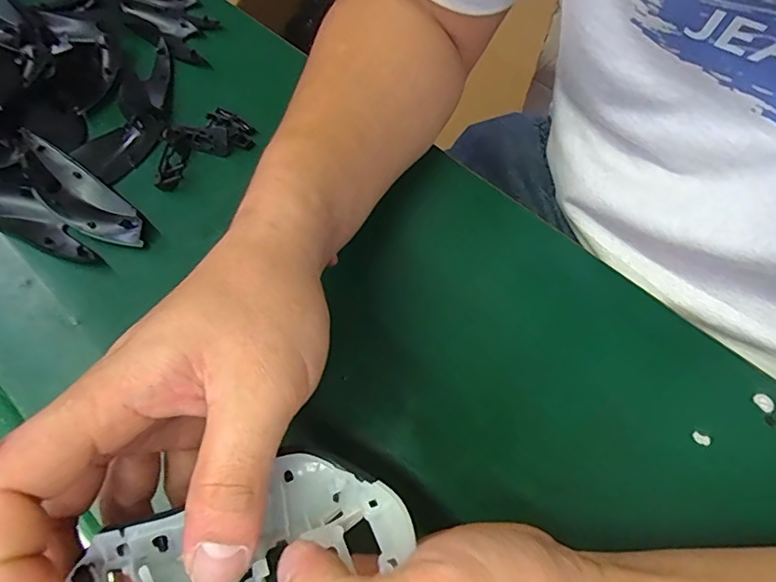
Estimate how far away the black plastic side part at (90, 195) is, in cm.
32.3
